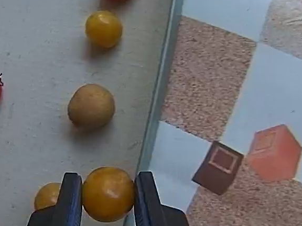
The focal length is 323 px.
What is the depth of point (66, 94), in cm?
19.7
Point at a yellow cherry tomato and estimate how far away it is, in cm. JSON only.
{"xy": [107, 194], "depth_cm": 11.1}
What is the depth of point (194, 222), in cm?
16.4
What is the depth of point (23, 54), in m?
0.212
